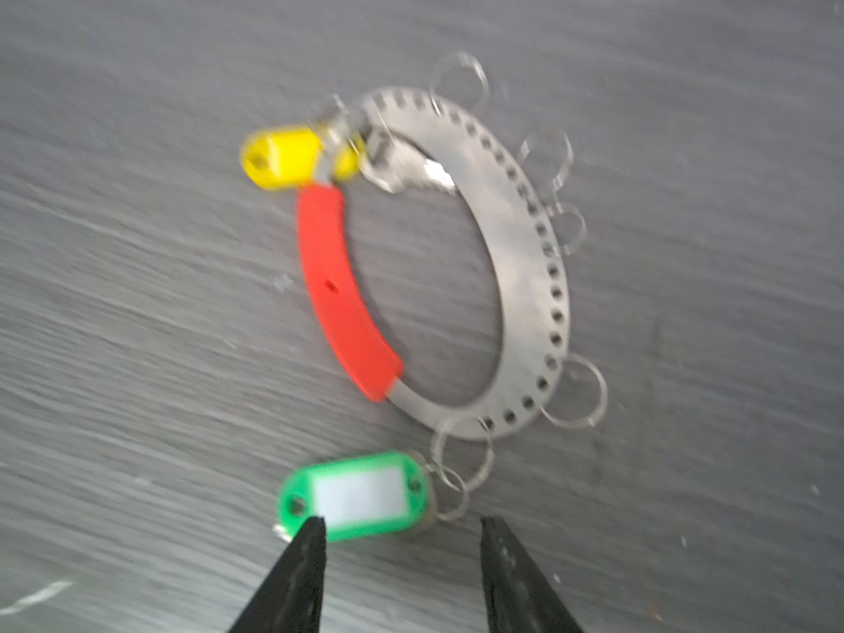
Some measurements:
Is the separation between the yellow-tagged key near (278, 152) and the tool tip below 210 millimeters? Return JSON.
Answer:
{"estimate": true}
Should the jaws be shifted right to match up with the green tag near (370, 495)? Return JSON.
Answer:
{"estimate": false}
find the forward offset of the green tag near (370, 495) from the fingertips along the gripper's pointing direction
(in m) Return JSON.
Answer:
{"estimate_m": 0.023}
